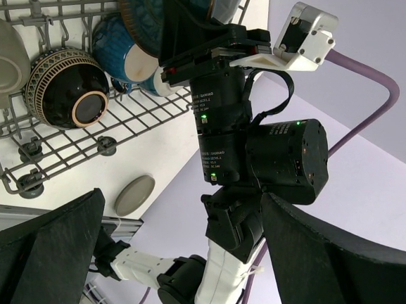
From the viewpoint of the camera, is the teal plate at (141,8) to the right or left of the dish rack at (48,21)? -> Right
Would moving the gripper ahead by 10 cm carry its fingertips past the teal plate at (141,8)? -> No
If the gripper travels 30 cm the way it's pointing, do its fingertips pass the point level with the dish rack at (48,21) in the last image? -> Yes
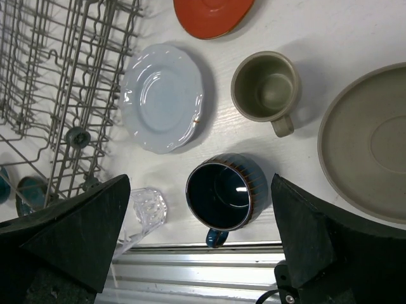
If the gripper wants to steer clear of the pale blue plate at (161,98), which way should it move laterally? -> Right
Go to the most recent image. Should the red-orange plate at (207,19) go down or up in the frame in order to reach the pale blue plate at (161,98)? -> Down
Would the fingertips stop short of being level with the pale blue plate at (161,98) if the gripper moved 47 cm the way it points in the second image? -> No
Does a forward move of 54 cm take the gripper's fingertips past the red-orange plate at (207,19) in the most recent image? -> Yes
